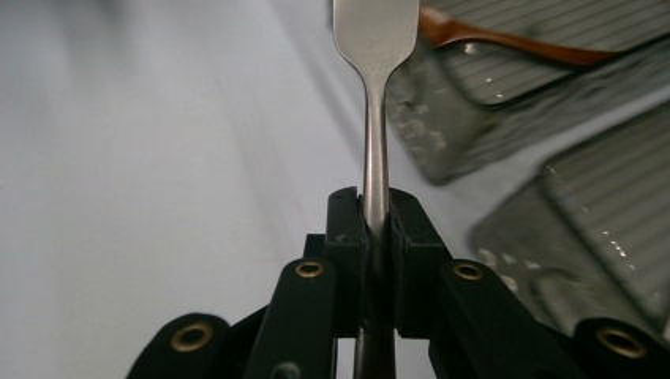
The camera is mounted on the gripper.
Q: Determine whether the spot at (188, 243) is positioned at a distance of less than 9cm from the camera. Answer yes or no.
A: No.
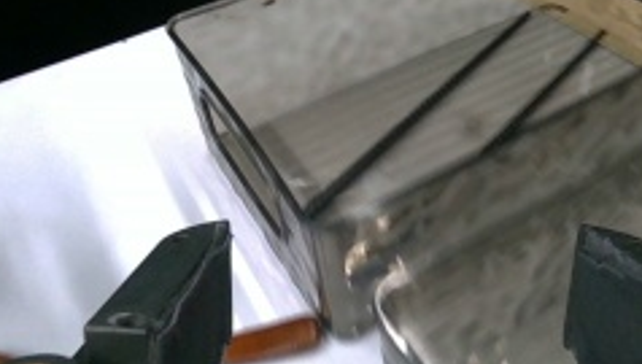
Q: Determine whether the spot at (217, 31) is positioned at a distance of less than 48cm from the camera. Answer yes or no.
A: Yes.
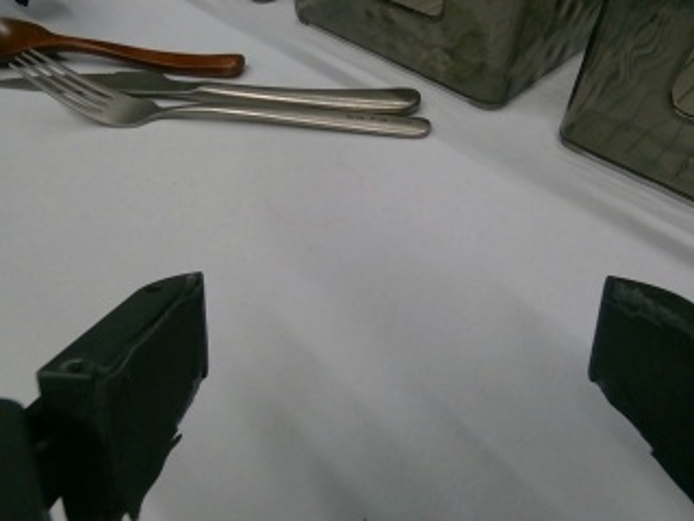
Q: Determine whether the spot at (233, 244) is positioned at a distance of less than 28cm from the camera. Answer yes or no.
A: Yes.
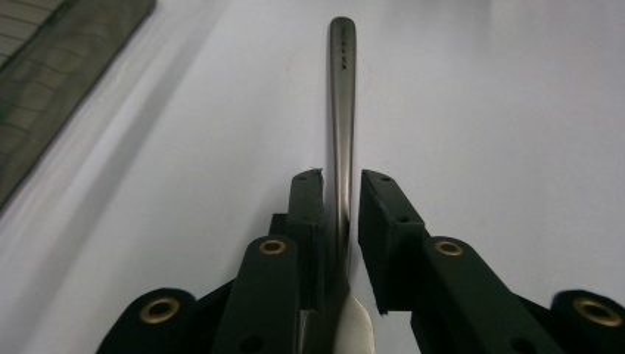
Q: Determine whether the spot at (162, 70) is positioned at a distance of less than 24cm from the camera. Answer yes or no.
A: Yes.
